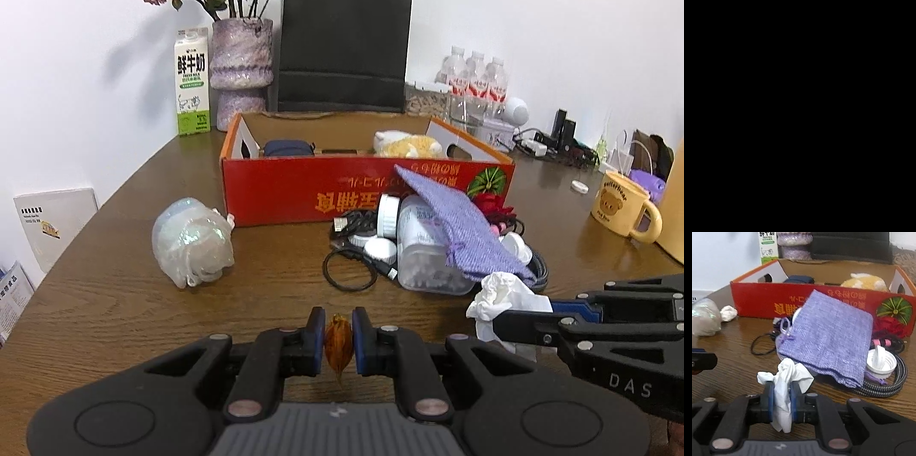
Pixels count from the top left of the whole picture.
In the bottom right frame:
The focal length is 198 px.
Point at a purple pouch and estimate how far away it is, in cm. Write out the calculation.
Location: (829, 339)
Edge pixels: (792, 322), (867, 354)
Apparent span = √((867 − 792)² + (354 − 322)²) = 82 px
Real span ≈ 9.4 cm
Distance from the camera = focal length × real span ÷ apparent span = 198 × 9.4 ÷ 82 = 22.7 cm
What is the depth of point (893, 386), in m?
0.185
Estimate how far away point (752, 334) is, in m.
0.324
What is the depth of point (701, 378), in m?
0.243
